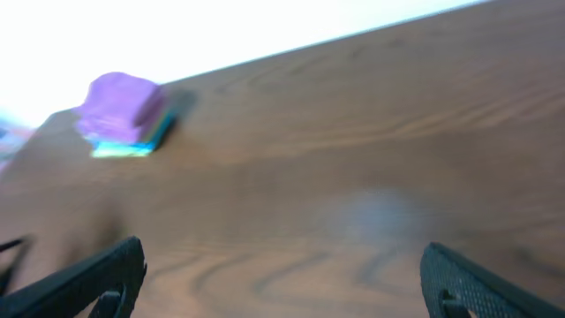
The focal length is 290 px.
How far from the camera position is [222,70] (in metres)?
0.78

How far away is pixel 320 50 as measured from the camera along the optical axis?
0.69m

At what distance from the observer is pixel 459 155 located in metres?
0.40

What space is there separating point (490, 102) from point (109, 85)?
719mm

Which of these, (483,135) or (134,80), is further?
(134,80)

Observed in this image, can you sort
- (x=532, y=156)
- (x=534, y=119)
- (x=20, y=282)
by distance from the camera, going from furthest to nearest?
(x=20, y=282), (x=534, y=119), (x=532, y=156)

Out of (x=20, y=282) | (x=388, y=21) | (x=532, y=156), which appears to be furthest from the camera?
(x=388, y=21)

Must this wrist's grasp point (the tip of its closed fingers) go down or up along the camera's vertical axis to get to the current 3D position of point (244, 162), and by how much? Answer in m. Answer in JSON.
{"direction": "up", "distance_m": 0.027}

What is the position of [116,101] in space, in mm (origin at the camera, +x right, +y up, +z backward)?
(-343, 118, -595)

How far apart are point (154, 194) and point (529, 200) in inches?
23.26

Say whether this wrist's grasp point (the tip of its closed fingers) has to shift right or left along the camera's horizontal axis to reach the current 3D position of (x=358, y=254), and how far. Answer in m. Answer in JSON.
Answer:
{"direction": "right", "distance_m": 0.101}

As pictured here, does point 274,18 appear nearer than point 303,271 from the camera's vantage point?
No

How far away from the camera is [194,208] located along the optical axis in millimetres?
505

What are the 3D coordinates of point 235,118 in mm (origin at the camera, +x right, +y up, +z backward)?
(-98, 85, -628)

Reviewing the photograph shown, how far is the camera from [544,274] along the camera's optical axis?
292mm

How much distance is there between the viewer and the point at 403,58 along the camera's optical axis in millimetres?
571

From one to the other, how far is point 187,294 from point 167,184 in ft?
0.77

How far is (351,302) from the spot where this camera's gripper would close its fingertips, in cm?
28.7

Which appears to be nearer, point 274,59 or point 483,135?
point 483,135

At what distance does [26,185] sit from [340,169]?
0.82 m

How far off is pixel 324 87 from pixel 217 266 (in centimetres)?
39.6

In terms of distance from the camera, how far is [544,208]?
0.33 meters

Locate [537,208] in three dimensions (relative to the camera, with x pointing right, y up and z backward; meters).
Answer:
(0.300, -0.060, -0.330)

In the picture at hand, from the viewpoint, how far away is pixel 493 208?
346 mm

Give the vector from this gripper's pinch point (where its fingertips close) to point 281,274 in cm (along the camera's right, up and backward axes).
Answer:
(0.2, -12.1, -28.8)

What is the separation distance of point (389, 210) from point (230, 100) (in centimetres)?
44.4

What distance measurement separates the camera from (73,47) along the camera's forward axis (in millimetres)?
814
